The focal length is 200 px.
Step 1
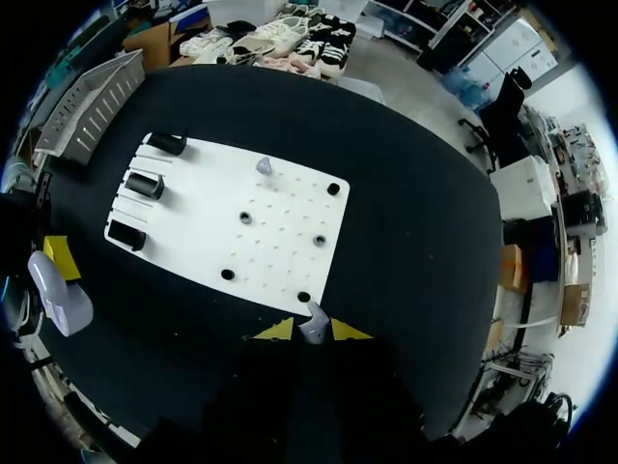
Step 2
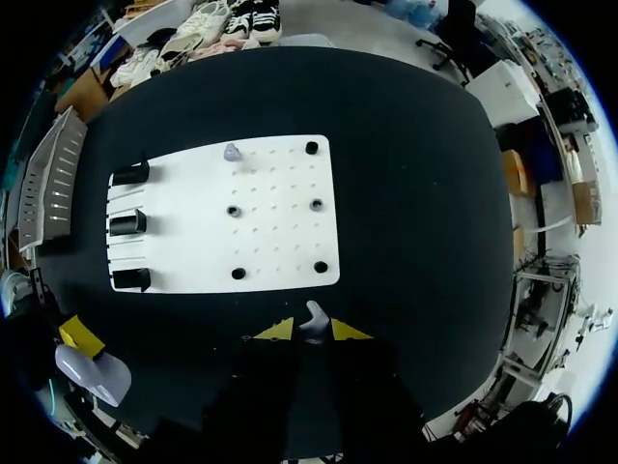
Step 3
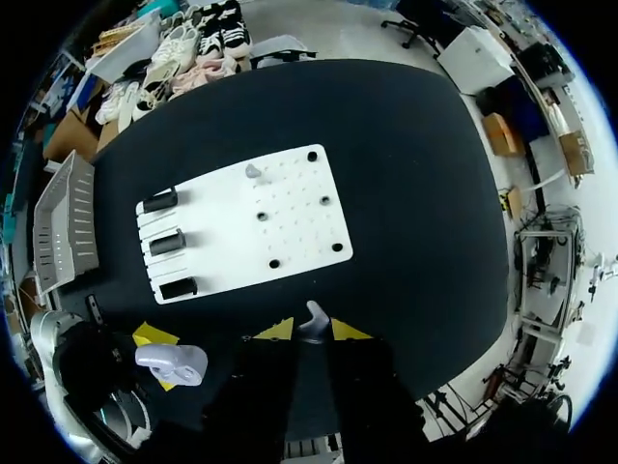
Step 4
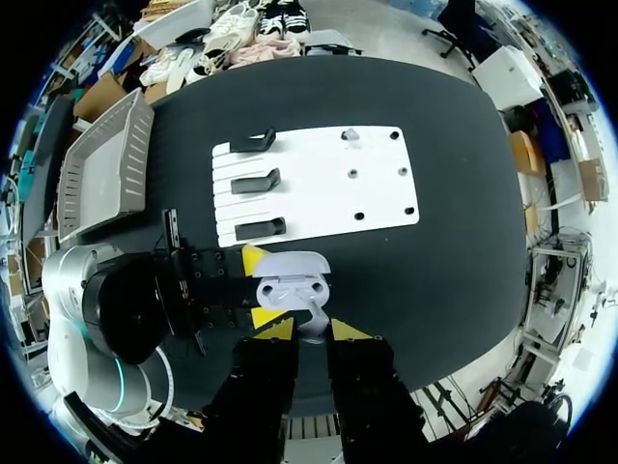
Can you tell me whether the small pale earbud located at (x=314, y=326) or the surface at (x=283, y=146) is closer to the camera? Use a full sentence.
Looking at the small pale earbud located at (x=314, y=326) and the surface at (x=283, y=146), what sits nearer the lens is the small pale earbud located at (x=314, y=326).
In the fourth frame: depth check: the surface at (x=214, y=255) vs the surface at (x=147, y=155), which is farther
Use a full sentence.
Given the surface at (x=214, y=255) and the surface at (x=147, y=155), the farther one from the lens is the surface at (x=147, y=155).
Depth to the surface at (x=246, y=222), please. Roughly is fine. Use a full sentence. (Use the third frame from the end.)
The depth at the surface at (x=246, y=222) is 19 centimeters.
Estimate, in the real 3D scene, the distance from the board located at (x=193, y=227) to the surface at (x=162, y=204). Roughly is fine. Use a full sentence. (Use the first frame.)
distance from the board located at (x=193, y=227) to the surface at (x=162, y=204) is roughly 5 centimeters
